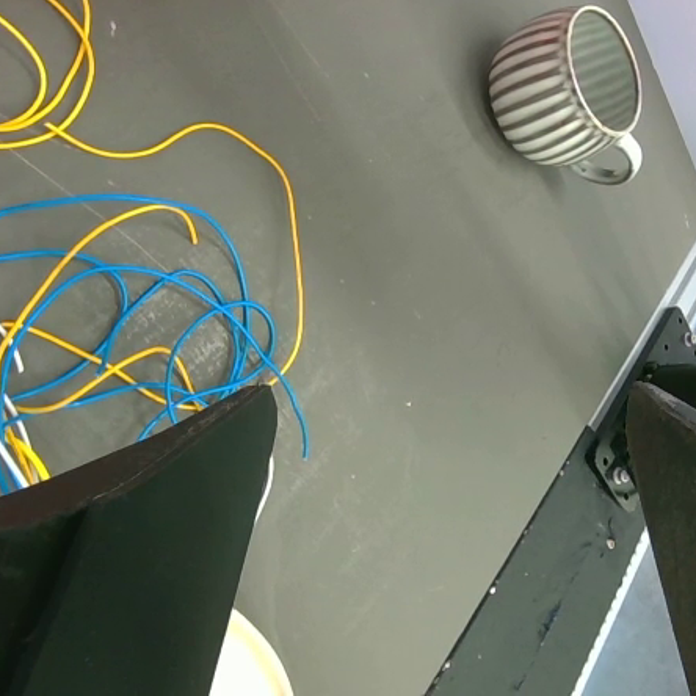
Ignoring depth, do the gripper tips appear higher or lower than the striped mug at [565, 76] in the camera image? lower
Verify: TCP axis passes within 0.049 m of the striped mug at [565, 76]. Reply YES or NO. NO
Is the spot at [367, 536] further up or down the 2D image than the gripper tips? down
